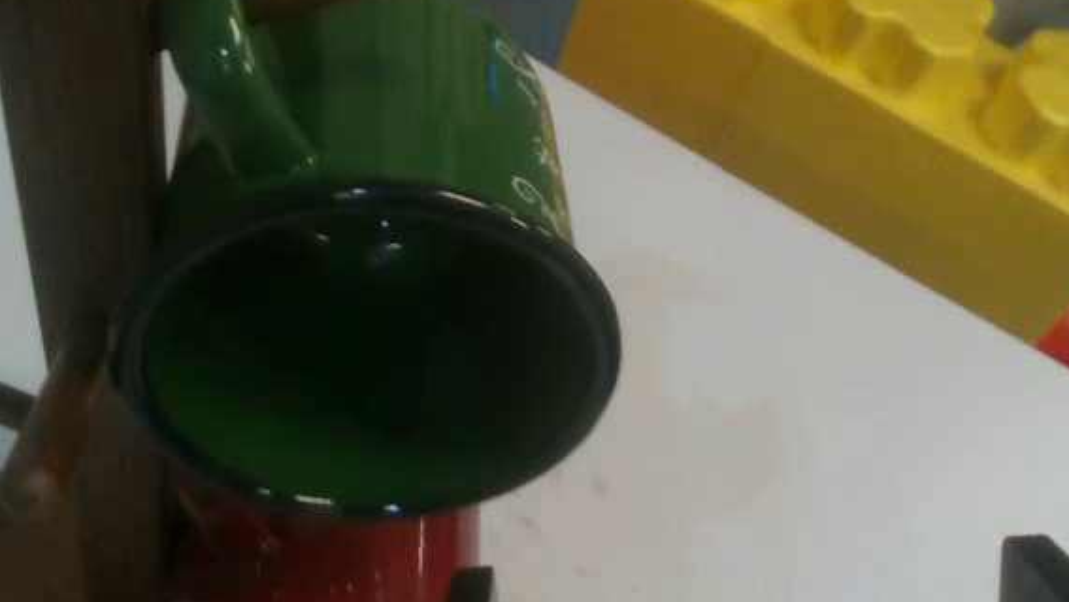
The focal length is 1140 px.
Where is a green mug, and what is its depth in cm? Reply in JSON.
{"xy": [366, 329], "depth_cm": 26.4}
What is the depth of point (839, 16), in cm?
85.3
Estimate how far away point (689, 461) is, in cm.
49.9
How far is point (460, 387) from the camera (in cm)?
25.4
